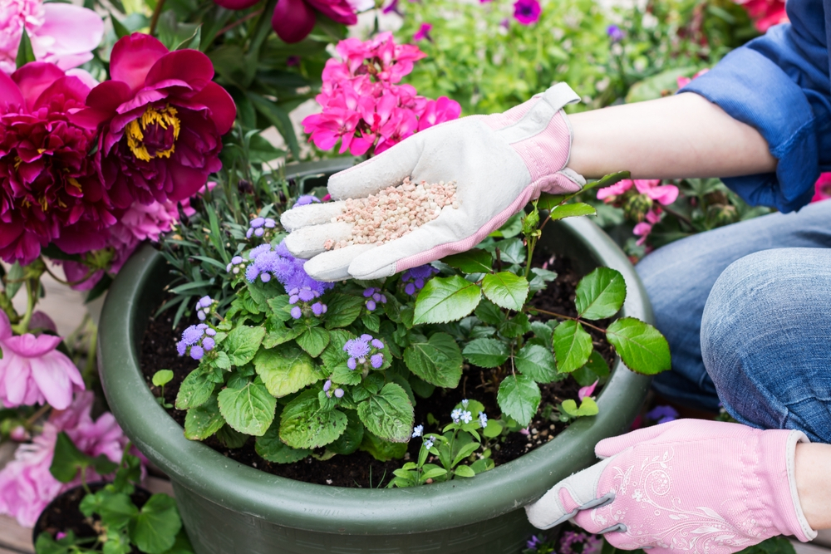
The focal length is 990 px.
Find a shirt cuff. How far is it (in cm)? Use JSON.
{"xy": [774, 122], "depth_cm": 76.9}
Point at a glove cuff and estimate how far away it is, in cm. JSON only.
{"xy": [542, 139], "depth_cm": 74.4}
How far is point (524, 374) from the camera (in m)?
0.715
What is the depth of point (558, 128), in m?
0.751
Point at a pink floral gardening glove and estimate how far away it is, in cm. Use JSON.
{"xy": [445, 155], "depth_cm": 72.4}
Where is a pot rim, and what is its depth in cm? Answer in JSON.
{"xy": [351, 500], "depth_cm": 64.8}
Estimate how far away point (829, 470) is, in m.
0.630
